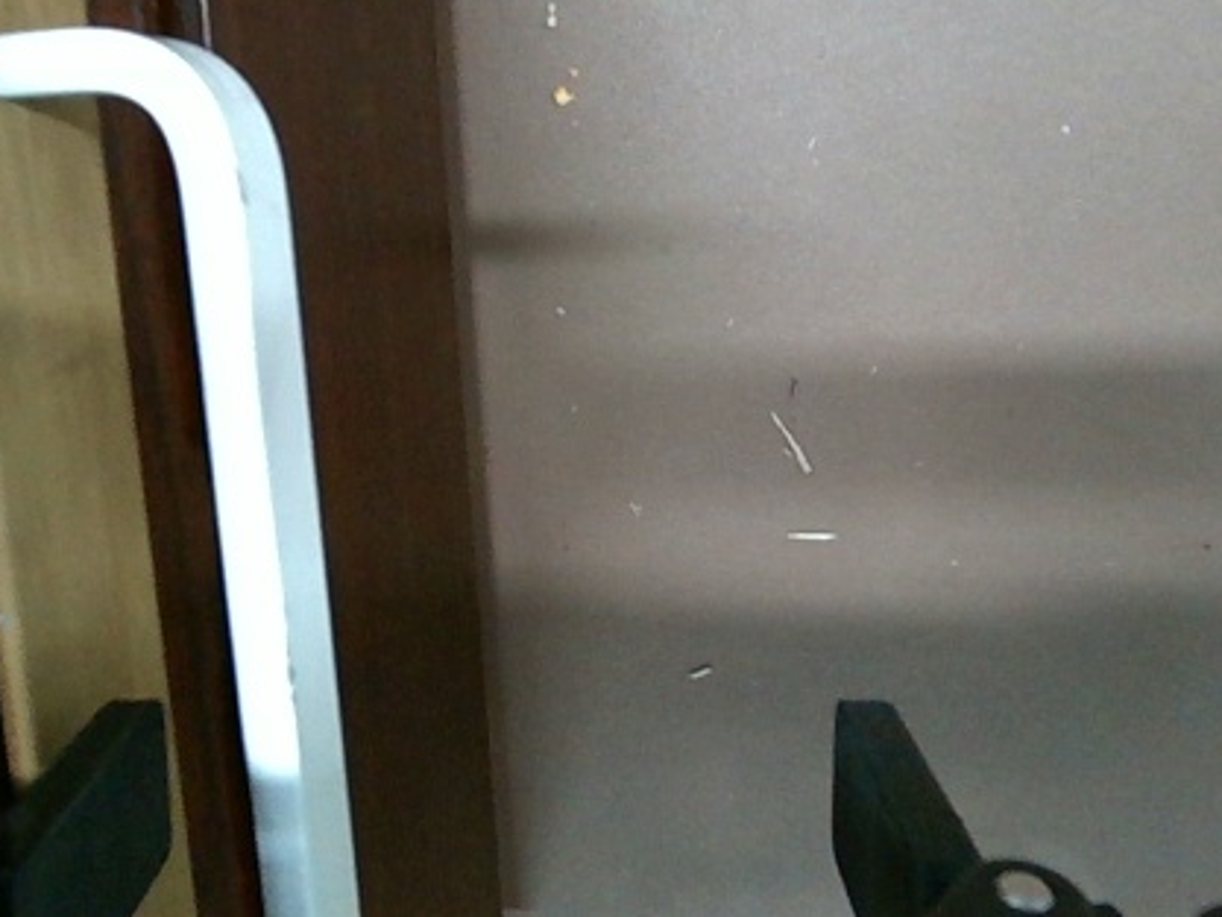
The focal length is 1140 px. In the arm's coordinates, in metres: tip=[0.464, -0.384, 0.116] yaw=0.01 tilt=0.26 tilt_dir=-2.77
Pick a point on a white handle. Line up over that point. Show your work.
White handle: pixel (262, 437)
Where the gripper would land: (657, 459)
Error right in the picture ~ -0.019 m
Error up in the picture ~ 0.051 m
Picture right, in the arm's axes = (cos(yaw), sin(yaw)) = (cos(0.01), sin(0.01)) = (1.000, 0.010)
Picture up, in the arm's axes = (-sin(yaw), cos(yaw)) = (-0.010, 1.000)
Move = error right * picture right + error up * picture up = -0.019 * (1.000, 0.010) + 0.051 * (-0.010, 1.000) = (-0.020, 0.051) m
New position = tip + move = (0.464, -0.384) + (-0.020, 0.051) = (0.444, -0.333) m
Length of the move = sqrt((-0.020)**2 + 0.051**2) = 0.055 m
Lined up before moving (within 0.02 m)? 0.055 >= 0.02, so no
